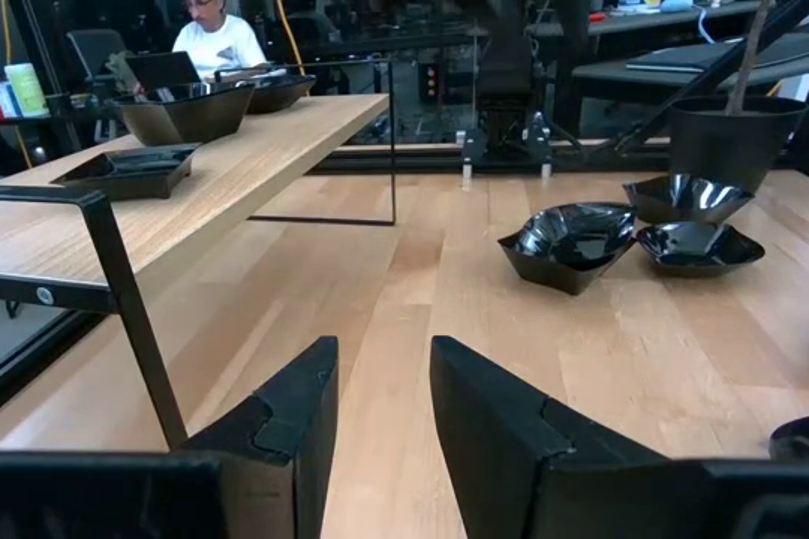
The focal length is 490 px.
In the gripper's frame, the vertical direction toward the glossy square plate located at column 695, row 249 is down.
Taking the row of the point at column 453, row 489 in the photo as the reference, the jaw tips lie above it.
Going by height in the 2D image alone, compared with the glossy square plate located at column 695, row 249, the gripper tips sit lower.
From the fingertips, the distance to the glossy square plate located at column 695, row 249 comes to 409 millimetres.
